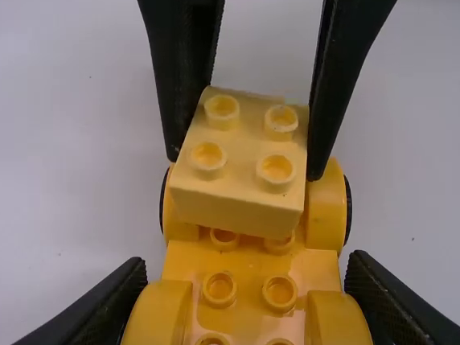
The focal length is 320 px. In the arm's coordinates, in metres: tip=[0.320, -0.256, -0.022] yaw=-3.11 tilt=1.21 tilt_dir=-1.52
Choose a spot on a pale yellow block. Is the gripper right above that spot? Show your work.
Pale yellow block: pixel (241, 157)
Going straight down, the gripper lands at: (241, 273)
Gap right in the picture ≈ 0.002 m
Gap up in the picture ≈ 0.014 m
Picture right, in the arm's axes = (cos(yaw), sin(yaw)) = (cos(-3.11), sin(-3.11)) = (-1.000, -0.032)
Picture up, in the arm's axes = (-sin(yaw), cos(yaw)) = (0.032, -1.000)
Move = gap right * picture right + gap up * picture up = 0.002 * (-1.000, -0.032) + 0.014 * (0.032, -1.000) = (-0.002, -0.014) m
Goal = tip + move = (0.320, -0.256) + (-0.002, -0.014) = (0.318, -0.270) m
Length of the move = sqrt((-0.002)^2 + (-0.014)^2) = 0.014 m
Lined up (within 0.02 m)? 0.014 < 0.02, so yes
